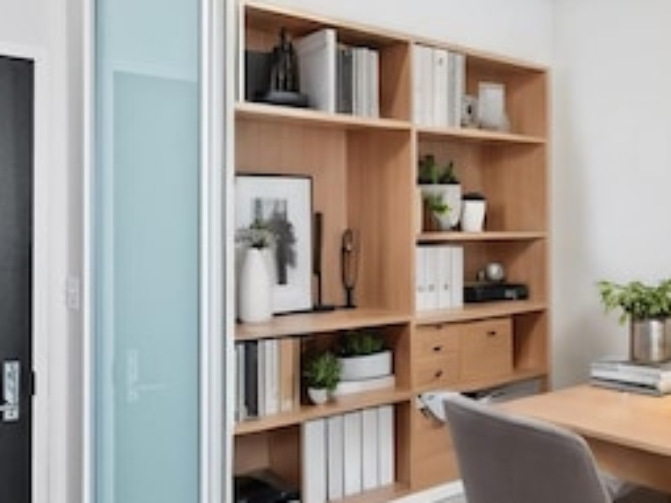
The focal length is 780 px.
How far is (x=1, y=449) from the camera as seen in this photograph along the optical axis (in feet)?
8.21

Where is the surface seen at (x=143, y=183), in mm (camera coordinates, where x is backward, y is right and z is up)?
(-2156, -509, 187)

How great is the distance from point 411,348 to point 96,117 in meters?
1.55

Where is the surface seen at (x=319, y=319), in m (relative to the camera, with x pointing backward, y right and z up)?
(-3.06, -0.05, -0.26)

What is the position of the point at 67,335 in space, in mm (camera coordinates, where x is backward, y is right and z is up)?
(-2558, -836, -264)

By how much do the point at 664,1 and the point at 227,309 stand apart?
101 inches

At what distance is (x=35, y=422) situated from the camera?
2556 mm

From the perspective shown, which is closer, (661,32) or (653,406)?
(653,406)

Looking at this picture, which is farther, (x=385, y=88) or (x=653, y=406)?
(x=385, y=88)

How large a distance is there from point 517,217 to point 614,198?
0.49m

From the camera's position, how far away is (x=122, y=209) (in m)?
2.28

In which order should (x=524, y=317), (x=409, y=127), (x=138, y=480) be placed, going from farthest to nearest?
(x=524, y=317), (x=409, y=127), (x=138, y=480)

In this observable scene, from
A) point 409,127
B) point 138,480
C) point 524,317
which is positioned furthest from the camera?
point 524,317

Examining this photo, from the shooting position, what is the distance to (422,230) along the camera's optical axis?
11.2ft

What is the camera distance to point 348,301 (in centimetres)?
343

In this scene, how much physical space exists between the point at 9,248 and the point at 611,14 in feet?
9.11

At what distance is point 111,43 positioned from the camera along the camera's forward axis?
234 centimetres

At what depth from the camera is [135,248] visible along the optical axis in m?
2.20

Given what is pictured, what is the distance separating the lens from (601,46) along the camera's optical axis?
361cm

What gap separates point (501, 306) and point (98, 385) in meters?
1.89

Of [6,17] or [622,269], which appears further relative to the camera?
[622,269]

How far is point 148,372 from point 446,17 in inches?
87.7

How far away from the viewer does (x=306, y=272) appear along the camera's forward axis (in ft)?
10.8
